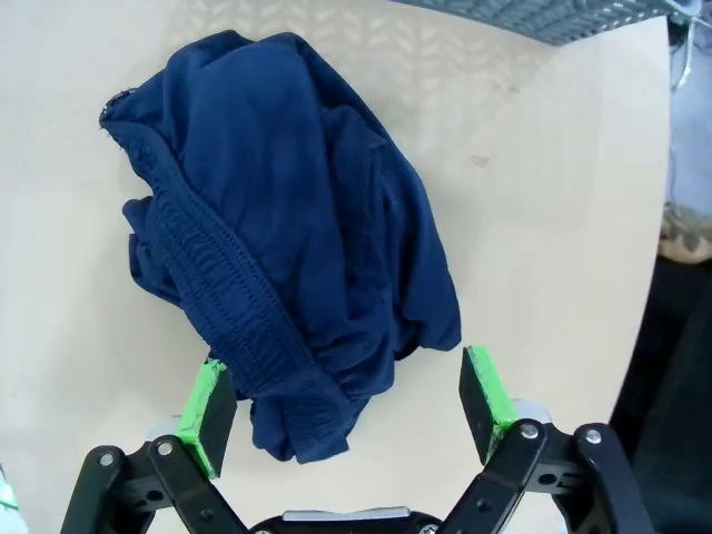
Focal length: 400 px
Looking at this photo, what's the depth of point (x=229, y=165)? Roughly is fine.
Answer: ~6in
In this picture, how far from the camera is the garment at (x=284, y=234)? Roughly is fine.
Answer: ~6in
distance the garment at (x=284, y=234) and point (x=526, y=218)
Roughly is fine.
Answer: ~7in
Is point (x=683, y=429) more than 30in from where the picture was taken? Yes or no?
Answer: no
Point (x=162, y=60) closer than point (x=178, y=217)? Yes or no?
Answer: no
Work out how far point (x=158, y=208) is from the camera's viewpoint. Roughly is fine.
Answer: ~7in
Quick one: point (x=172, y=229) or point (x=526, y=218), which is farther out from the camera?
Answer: point (x=526, y=218)
